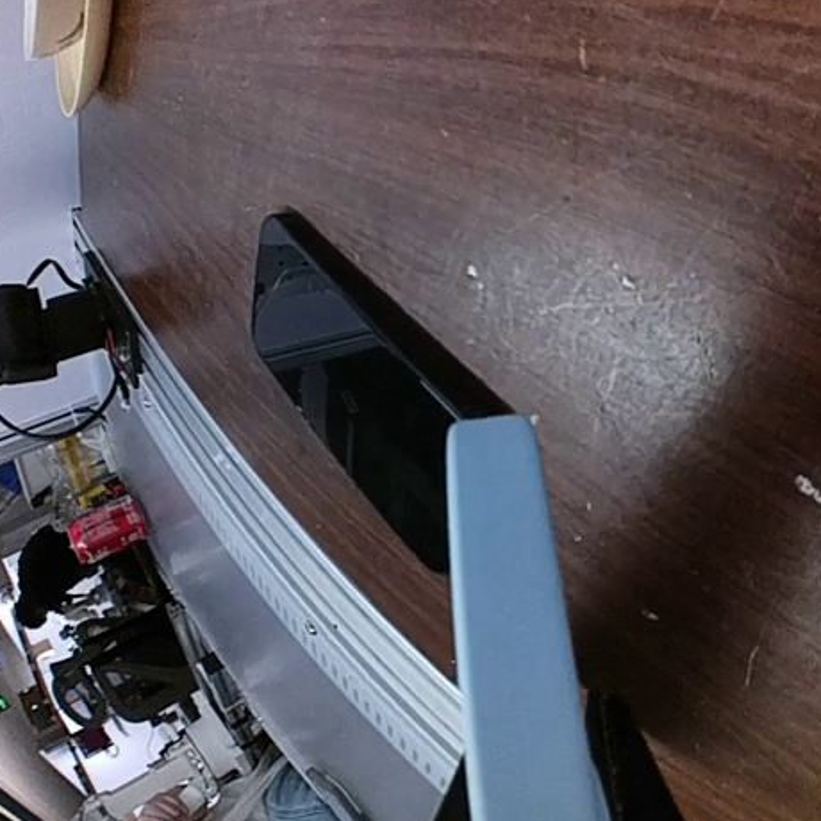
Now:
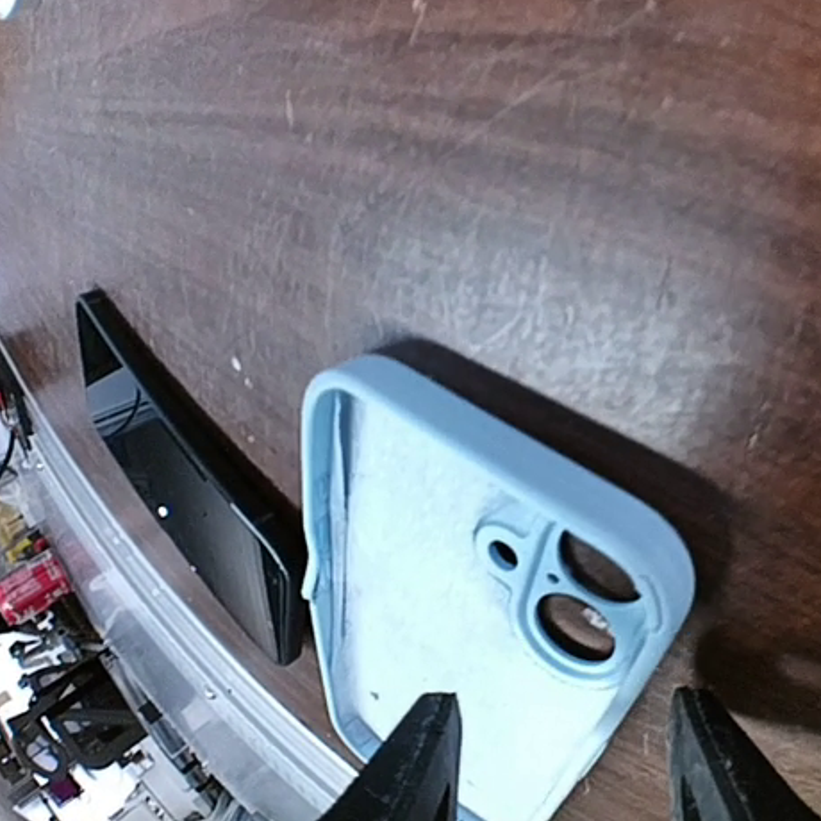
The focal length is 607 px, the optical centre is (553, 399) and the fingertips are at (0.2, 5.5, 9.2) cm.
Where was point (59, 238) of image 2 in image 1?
[240, 166]
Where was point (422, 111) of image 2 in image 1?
[718, 69]
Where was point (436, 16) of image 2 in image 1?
[735, 3]
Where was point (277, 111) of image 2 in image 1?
[569, 54]
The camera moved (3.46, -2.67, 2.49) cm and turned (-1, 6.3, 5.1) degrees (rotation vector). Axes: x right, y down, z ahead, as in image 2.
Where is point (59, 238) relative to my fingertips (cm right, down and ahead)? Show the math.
In image 1: (240, 166)
Lens distortion: too large to triangulate
Estimated depth ≈ 18.9 cm
Right of the camera ≈ -20.7 cm
Down from the camera ≈ -6.8 cm
Offset = (right, down, depth) - fingertips = (-20.7, -6.8, 18.9) - (0.2, 5.5, 9.2) = (-20.9, -12.3, 9.7) cm
Between the fingers? no
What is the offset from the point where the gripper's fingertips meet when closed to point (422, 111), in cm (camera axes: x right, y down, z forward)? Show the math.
In image 1: (718, 69)
Lens distortion: too large to triangulate
Estimated depth ≈ 8.1 cm
Right of the camera ≈ -1.9 cm
Down from the camera ≈ -4.3 cm
Offset = (right, down, depth) - fingertips = (-1.9, -4.3, 8.1) - (0.2, 5.5, 9.2) = (-2.1, -9.8, -1.1) cm
Between the fingers? no
